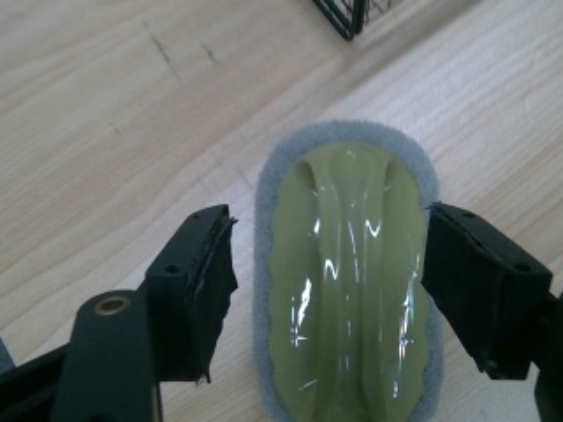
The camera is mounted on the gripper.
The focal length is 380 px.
Do you think point <421, 319> or point <380, 138> is closer to the camera?
point <421, 319>

Camera distance of point <145, 122>, in meters? Leave out the unit.
0.202

How far would I have to move to get from point <380, 138> to point <145, 122> in a straight line, in meters? Leave out the unit.
0.122

From where this photo was taken, how far away is point <335, 259>, in meters? Leave out the unit.
0.147

Give me the difference in range between point <2, 296> and point <528, 387>, the first being farther. Use meters. Leave out the unit.
0.037

I'm checking: point <6, 319> further than 0.45 m from the camera?
no

